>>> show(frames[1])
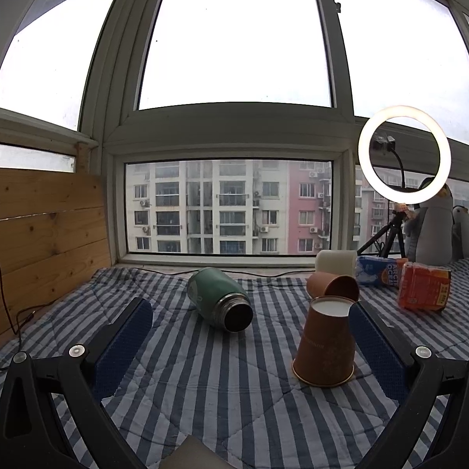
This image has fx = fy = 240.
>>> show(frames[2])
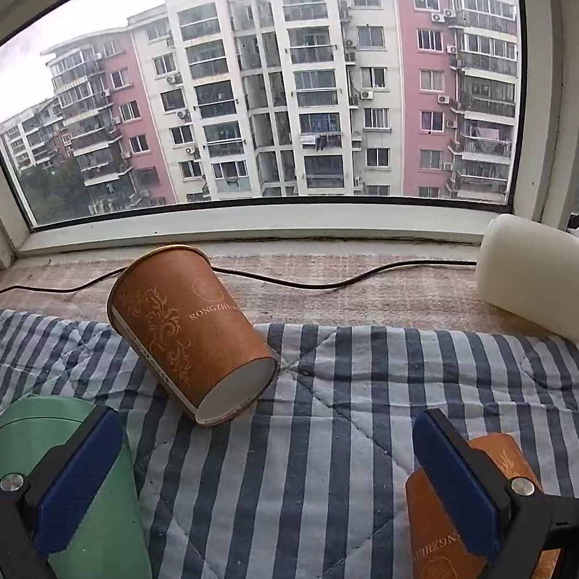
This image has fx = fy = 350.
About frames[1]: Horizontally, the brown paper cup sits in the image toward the right.
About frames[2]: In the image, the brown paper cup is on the left.
